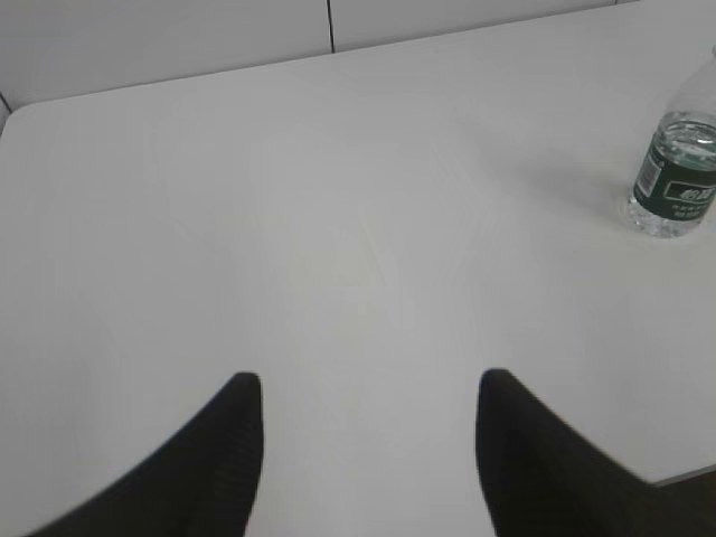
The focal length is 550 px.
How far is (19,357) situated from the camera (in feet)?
1.353

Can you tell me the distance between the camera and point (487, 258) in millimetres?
442

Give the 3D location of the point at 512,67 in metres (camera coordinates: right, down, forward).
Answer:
(0.175, -0.206, 0.624)

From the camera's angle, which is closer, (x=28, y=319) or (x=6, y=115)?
(x=28, y=319)

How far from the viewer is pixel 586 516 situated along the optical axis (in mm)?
69

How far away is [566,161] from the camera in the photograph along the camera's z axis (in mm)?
512

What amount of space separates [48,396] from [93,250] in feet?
0.455

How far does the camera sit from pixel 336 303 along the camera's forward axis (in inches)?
16.68

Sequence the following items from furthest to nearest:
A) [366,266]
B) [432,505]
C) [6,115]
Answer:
[6,115]
[366,266]
[432,505]

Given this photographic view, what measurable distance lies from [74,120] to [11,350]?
0.988 ft

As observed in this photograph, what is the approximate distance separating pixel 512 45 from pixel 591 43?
0.089m

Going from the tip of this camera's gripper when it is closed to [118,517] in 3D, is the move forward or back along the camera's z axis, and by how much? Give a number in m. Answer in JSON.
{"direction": "back", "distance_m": 0.050}

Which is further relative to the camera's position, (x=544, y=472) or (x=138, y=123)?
(x=138, y=123)

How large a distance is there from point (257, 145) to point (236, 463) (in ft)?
1.620

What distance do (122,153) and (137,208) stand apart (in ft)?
0.299

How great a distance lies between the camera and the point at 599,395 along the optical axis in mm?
359

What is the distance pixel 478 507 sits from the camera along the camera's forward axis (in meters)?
0.320

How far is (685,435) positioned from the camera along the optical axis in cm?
33.7

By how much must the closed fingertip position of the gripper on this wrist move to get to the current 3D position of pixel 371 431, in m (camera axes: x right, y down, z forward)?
(0.006, 0.081, 0.235)

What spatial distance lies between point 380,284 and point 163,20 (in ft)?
1.330

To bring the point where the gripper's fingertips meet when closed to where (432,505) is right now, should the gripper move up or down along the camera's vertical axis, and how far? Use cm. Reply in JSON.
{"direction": "down", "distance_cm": 11.3}

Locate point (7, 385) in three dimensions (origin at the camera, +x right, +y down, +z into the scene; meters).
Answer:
(-0.251, 0.097, 0.397)

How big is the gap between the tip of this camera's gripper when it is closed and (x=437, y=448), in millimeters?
246

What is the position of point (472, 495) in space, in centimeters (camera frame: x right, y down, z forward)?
(6.7, 14.3, 32.4)

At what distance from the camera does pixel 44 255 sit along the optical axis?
1.576ft

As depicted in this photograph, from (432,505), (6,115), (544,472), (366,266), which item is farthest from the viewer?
(6,115)
